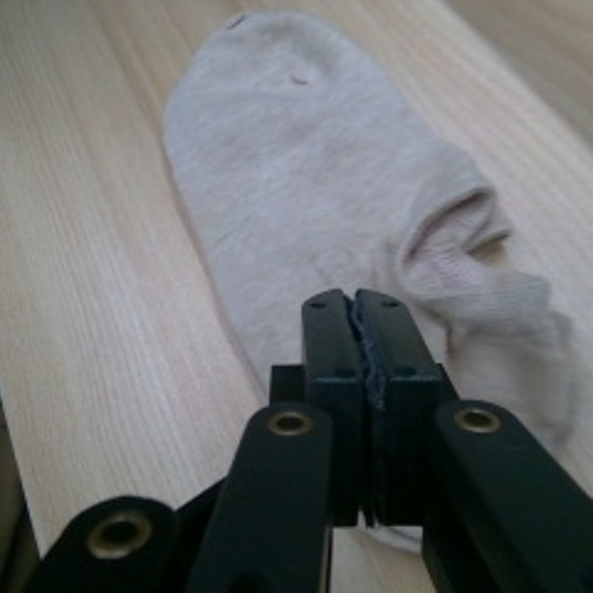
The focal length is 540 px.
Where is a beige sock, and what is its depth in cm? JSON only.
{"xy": [337, 201], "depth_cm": 17.5}
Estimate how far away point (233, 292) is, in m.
0.17
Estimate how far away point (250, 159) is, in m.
0.19
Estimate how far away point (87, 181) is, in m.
0.20
